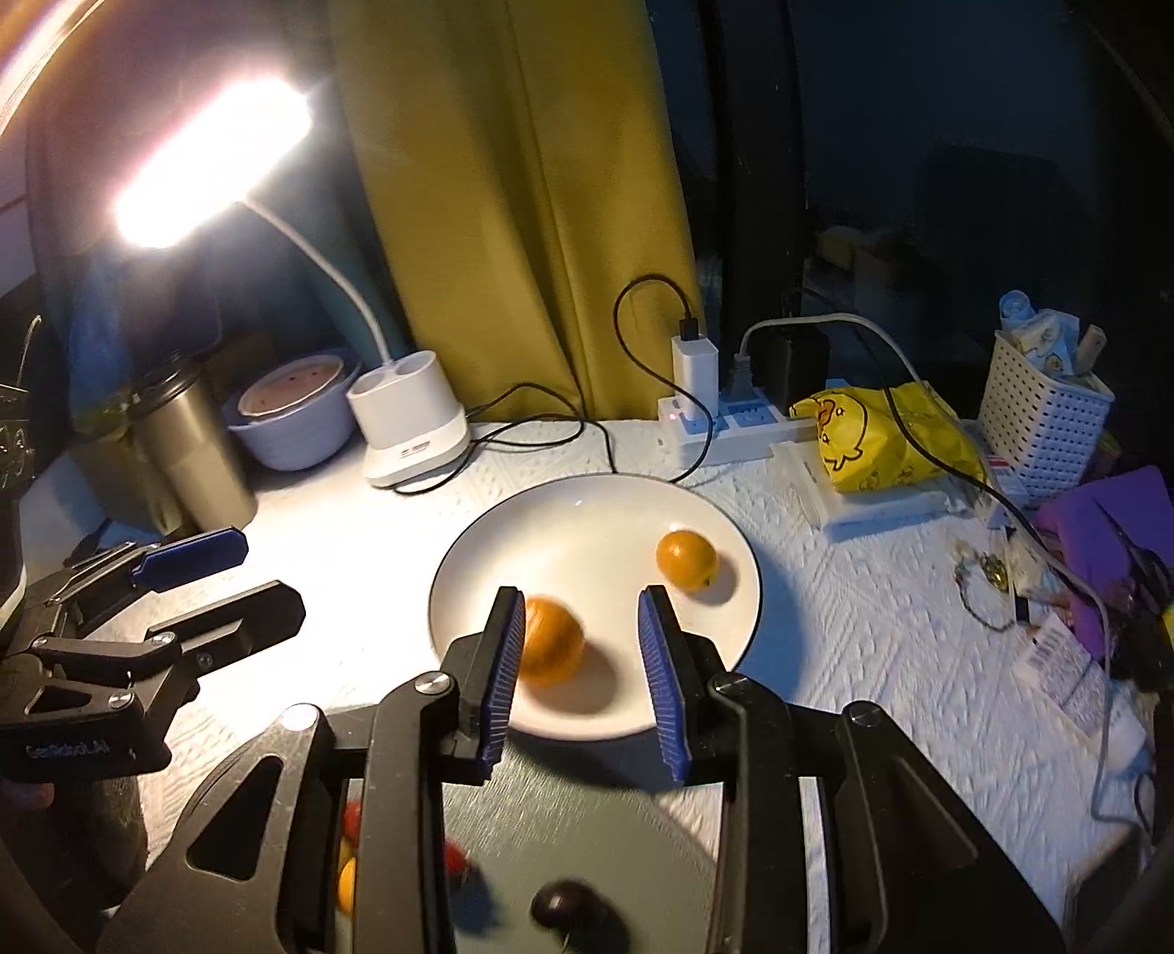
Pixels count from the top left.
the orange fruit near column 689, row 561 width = 29 mm
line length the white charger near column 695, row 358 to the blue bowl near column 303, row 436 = 343 mm
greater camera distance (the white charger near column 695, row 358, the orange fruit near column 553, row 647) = the white charger
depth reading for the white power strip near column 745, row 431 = 328 mm
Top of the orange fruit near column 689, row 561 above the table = 34 mm
